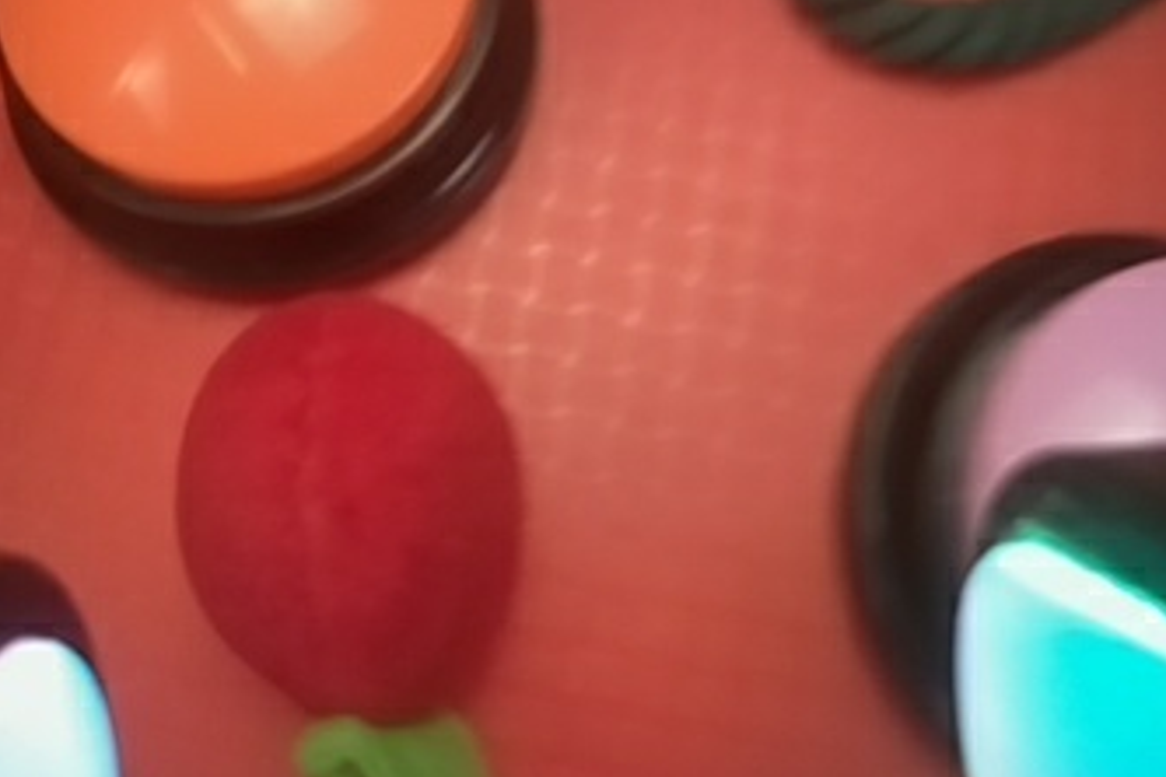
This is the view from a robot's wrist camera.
Which item is narrower across in real life, the orange button or the plush ball?
A: the orange button
B: the plush ball
=> B
what's the camera-frame offset from the orange button @ column 236, row 15 to the plush ball @ column 351, row 505 (left/right, up/down, forward/back)?
A: right 1.9 centimeters, down 6.1 centimeters, back 2.1 centimeters
B: right 1.9 centimeters, up 6.1 centimeters, back 2.1 centimeters
=> A
